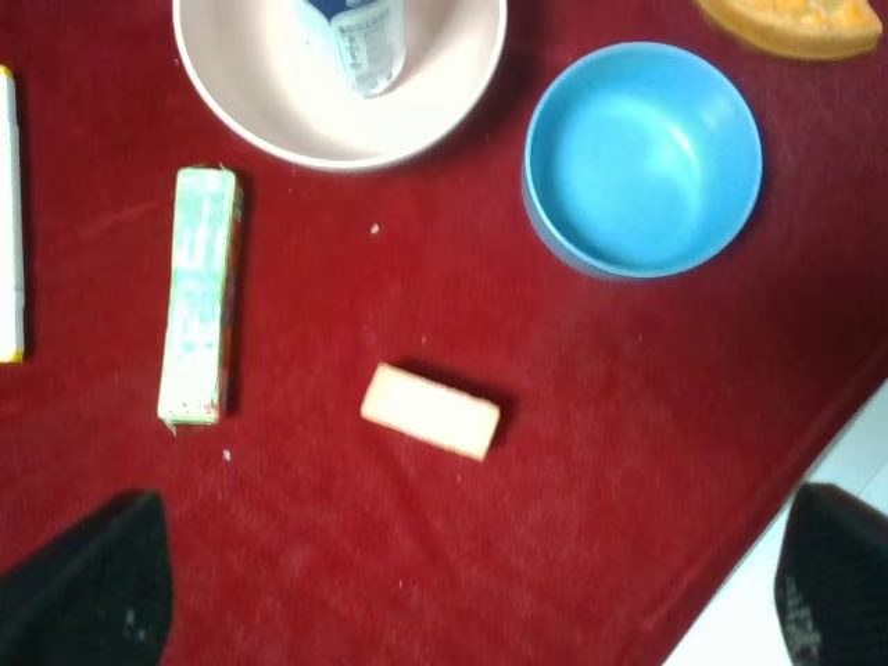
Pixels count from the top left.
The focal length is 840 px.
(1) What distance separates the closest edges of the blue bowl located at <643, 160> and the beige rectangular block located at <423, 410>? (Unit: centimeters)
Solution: around 7.8 centimetres
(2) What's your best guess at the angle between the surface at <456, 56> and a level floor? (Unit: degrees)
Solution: around 62 degrees
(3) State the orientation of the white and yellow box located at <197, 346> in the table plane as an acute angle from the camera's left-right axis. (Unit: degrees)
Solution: around 87 degrees
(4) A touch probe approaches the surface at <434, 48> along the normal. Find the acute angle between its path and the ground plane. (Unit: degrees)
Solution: around 49 degrees
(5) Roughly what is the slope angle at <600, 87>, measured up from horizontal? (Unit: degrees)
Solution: around 74 degrees
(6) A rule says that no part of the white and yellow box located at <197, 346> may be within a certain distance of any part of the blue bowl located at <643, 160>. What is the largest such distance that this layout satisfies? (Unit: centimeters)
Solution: around 14.2 centimetres
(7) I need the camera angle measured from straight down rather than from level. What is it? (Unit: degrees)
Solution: around 5 degrees
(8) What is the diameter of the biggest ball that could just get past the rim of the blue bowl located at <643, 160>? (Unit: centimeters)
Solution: around 11.2 centimetres
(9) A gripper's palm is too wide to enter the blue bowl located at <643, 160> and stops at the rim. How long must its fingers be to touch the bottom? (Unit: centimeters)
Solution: around 5.3 centimetres
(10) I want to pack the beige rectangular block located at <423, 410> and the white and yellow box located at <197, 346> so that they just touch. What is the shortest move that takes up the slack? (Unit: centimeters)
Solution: around 7.1 centimetres
